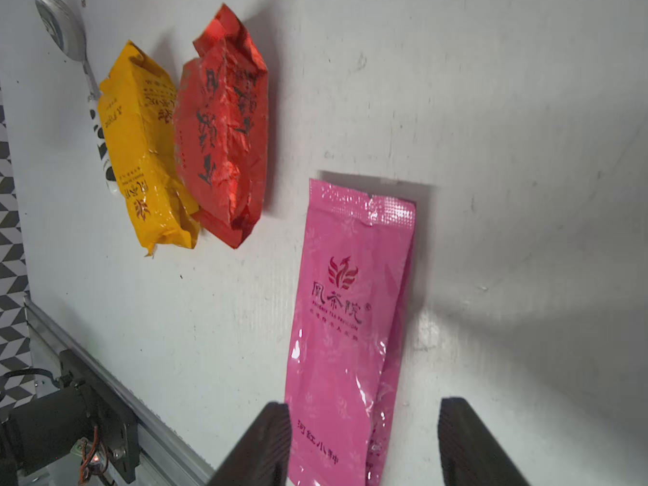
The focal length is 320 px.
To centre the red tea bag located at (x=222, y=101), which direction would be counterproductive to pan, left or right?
right

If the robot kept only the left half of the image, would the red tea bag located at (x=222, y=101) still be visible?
yes

